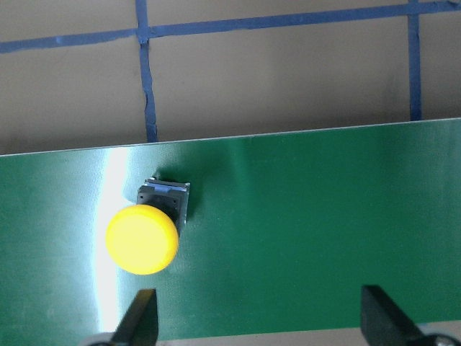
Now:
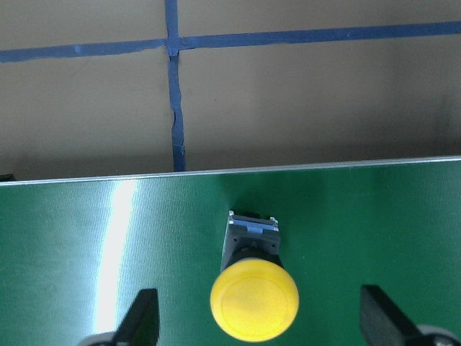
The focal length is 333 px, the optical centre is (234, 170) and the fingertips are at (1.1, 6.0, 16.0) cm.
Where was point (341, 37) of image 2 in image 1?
[294, 22]
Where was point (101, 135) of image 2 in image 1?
[81, 117]
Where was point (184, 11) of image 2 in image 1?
[152, 2]
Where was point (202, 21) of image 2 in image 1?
[168, 12]
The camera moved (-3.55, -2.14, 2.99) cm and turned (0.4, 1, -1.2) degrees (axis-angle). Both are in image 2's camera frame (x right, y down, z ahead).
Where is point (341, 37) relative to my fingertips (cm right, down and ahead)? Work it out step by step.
Same point in image 1: (294, 22)
Lens distortion: small
Without the rotation = (294, 22) rotated by (-0.4, -1, 1.2) degrees = (291, 26)
Disparity in x = 291 - 341 = -50 px
Pixels from centre = 291 - 234 = 57 px
Depth = (focal length * move right - pixels from centre * move ahead) / disparity = (333 * (-3.55) - 57 * 2.99) / (-50) = (-1182.15 - 170.43) / (-50) = -1352.58 / (-50) = 27.1 cm
Right of the camera = (x - centre x) * depth / focal length = (341 - 234) * 27.1 / 333 = 8.7 cm
Down from the camera = (y - centre y) * depth / focal length = (37 - 170) * 27.1 / 333 = -10.8 cm
From the fingertips = (right, down, depth) - fingertips = (8.7, -10.8, 27.1) - (1.1, 6.0, 16.0) = (7.6, -16.8, 11.1) cm
Between the fingers? no
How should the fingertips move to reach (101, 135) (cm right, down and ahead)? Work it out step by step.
Same point in image 1: (81, 117)
Lens distortion: small
Without the rotation = (81, 117) rotated by (-0.4, -1, 1.2) degrees = (75, 116)
Disparity in x = 75 - 101 = -26 px
Pixels from centre = 75 - 234 = -159 px
Depth = (focal length * move right - pixels from centre * move ahead) / disparity = (333 * (-3.55) - (-159) * 2.99) / (-26) = (-1182.15 - (-475.41)) / (-26) = -706.74 / (-26) = 27.2 cm
Right of the camera = (x - centre x) * depth / focal length = (101 - 234) * 27.2 / 333 = -10.9 cm
Down from the camera = (y - centre y) * depth / focal length = (135 - 170) * 27.2 / 333 = -2.9 cm
From the fingertips = (right, down, depth) - fingertips = (-10.9, -2.9, 27.2) - (1.1, 6.0, 16.0) = (-12.0, -8.9, 11.2) cm
Between the fingers? no
